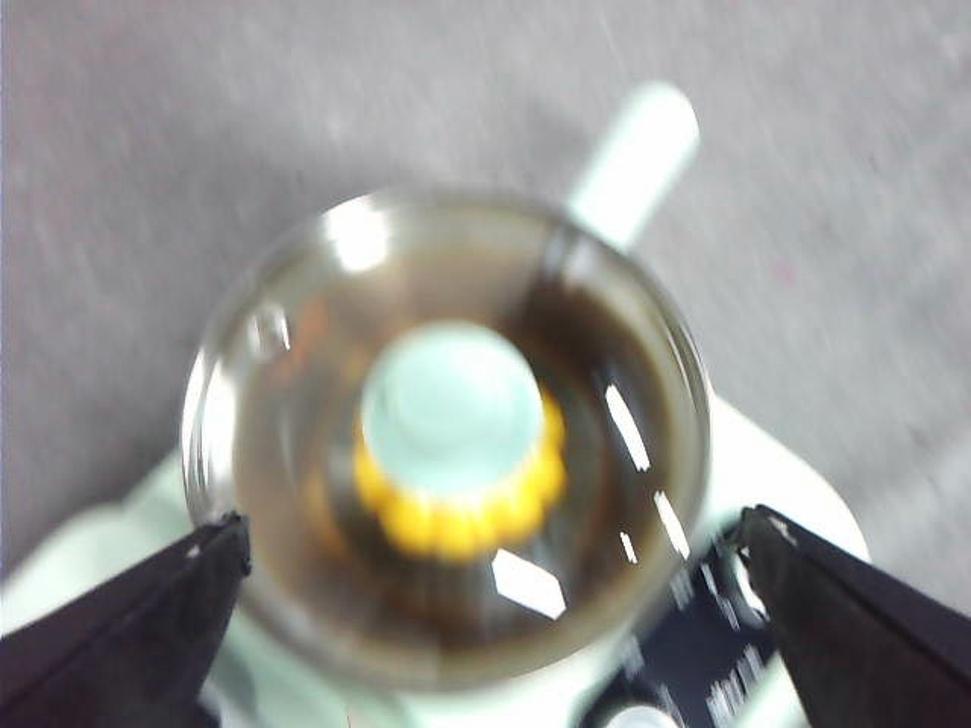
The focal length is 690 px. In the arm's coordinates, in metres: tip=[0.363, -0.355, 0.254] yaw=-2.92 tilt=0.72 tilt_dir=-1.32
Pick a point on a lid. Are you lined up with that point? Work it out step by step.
Lid: at (446, 405)
Going straight down, the gripper lands at: (508, 568)
Error right in the picture ≈ -0.014 m
Error up in the picture ≈ 0.034 m
Picture right, in the arm's axes = (cos(yaw), sin(yaw)) = (cos(-2.92), sin(-2.92)) = (-0.976, -0.220)
Picture up, in the arm's axes = (-sin(yaw), cos(yaw)) = (0.220, -0.976)
Move = error right * picture right + error up * picture up = -0.014 * (-0.976, -0.220) + 0.034 * (0.220, -0.976) = (0.021, -0.030) m
New position = tip + move = (0.363, -0.355) + (0.021, -0.030) = (0.384, -0.385) m
Length of the move = sqrt(0.021^2 + (-0.030)^2) = 0.037 m
Lined up (within 0.02 m)? 0.037 >= 0.02, so no
